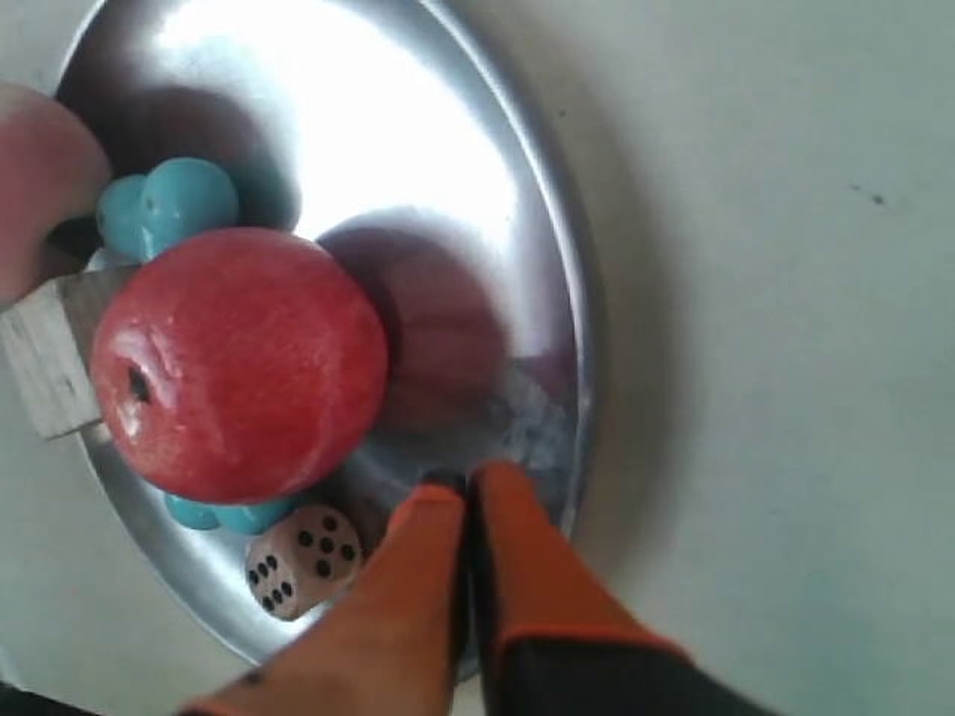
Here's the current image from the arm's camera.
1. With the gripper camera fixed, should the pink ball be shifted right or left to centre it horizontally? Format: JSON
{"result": "right"}
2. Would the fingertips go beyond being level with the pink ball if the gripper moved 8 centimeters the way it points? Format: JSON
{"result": false}
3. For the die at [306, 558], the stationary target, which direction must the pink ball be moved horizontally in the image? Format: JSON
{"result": "right"}
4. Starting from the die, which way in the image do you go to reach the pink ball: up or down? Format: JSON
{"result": "up"}
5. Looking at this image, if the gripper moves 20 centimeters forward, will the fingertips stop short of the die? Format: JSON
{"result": false}
